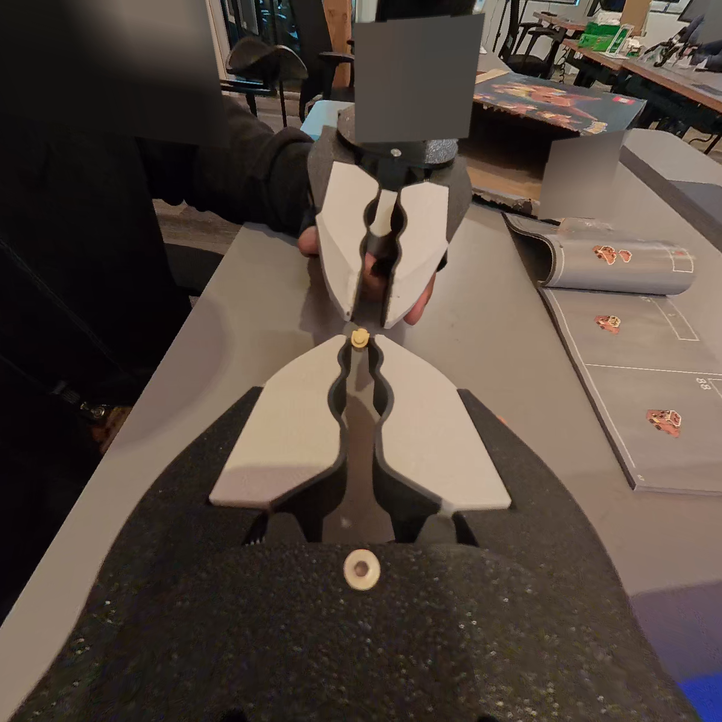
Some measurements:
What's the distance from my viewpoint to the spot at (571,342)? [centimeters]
25.5 cm

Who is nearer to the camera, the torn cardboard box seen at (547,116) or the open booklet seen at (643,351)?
the open booklet

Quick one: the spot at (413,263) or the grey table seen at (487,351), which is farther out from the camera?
the grey table seen at (487,351)

